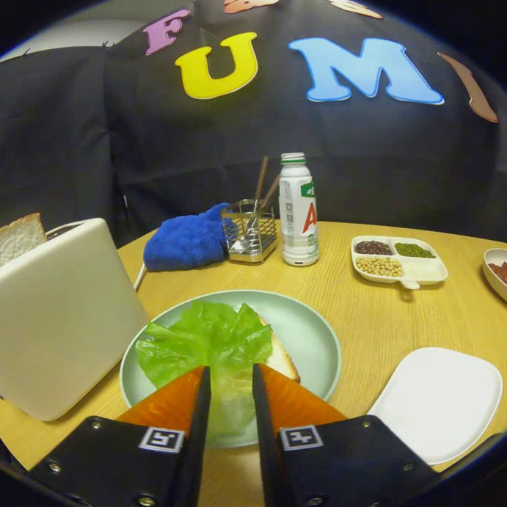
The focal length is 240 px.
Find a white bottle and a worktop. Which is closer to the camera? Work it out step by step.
White bottle: at (298, 213), depth ≈ 35.3 cm
Worktop: at (374, 315), depth ≈ 25.4 cm
Depths: 25.4 < 35.3
Answer: worktop
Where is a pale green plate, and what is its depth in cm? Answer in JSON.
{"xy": [312, 330], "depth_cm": 22.8}
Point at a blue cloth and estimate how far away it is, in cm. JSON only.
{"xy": [187, 241], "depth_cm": 43.7}
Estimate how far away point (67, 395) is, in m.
0.167
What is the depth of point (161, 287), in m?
0.398
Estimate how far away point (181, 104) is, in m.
0.594
